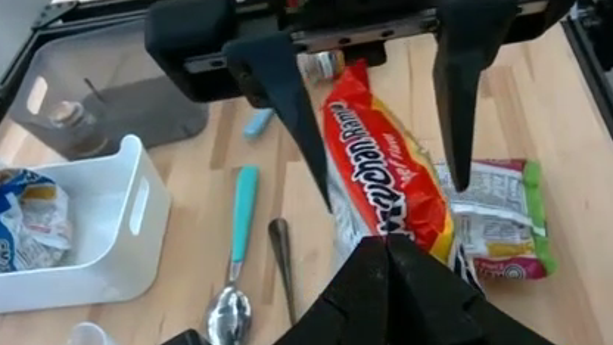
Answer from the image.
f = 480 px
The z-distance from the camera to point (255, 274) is 0.43 m.
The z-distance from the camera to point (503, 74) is 0.51 m.
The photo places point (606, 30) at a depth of 0.67 m.
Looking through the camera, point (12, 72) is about 0.70 m away.
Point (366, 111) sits 0.15 m from the camera.
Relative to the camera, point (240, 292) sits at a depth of 0.42 m.
